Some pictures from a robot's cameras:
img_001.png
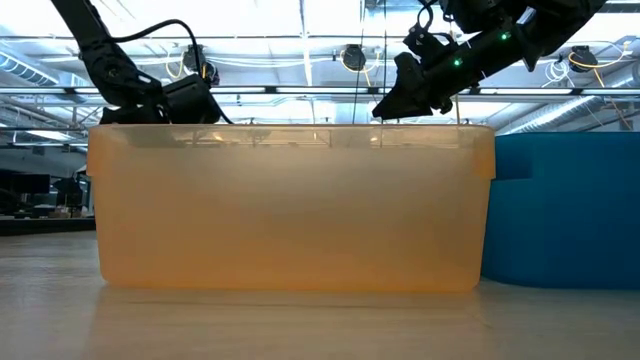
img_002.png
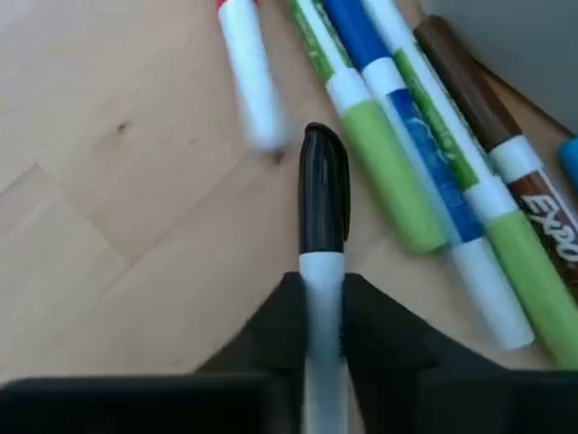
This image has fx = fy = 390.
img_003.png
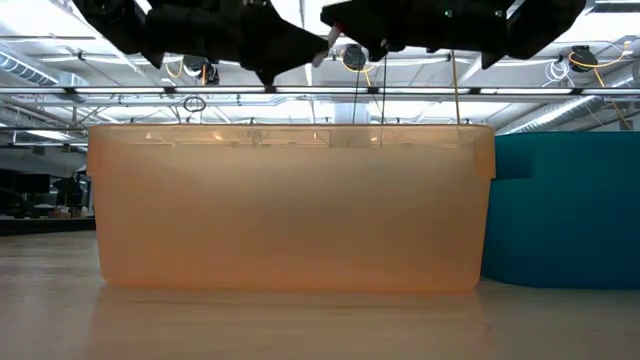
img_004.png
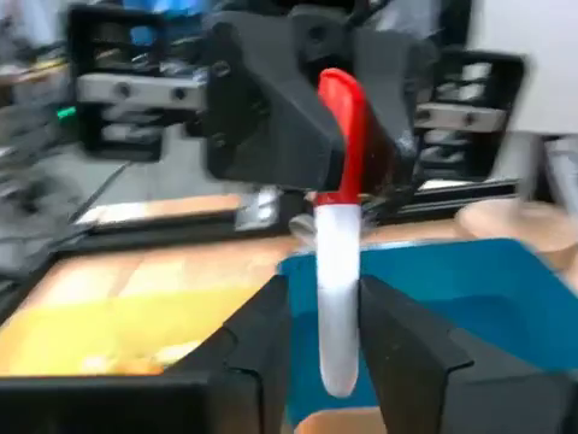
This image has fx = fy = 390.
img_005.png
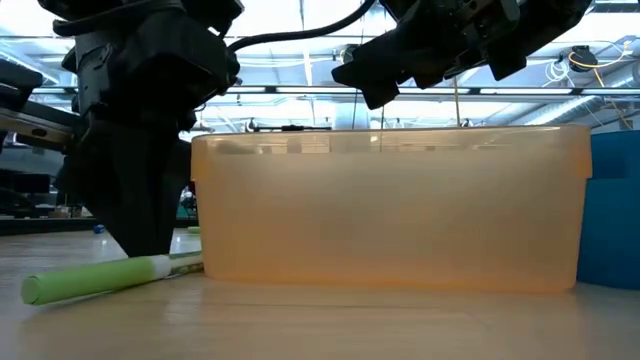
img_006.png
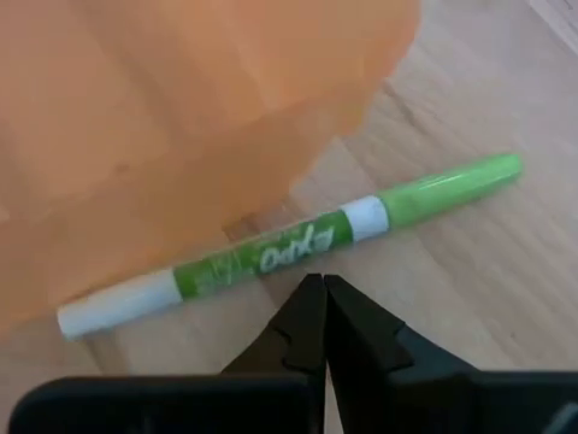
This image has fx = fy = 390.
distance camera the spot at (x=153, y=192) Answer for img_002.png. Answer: 0.088 m
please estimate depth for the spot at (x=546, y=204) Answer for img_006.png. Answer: 0.117 m
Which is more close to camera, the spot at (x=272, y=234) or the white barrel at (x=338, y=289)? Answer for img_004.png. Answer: the white barrel at (x=338, y=289)
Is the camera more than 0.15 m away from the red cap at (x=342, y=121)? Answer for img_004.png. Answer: no
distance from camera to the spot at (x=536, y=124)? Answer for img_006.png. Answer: 0.122 m
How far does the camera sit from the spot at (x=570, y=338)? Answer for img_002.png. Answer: 0.082 m
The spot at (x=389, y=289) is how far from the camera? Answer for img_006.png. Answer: 0.104 m
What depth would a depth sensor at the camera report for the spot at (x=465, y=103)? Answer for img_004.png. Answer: 0.173 m
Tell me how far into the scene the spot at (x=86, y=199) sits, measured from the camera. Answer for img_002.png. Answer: 0.087 m
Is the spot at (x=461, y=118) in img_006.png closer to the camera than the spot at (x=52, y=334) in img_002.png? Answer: no
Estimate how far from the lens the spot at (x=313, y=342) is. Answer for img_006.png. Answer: 0.068 m
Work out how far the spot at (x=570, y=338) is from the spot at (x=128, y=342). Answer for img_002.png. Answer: 0.094 m
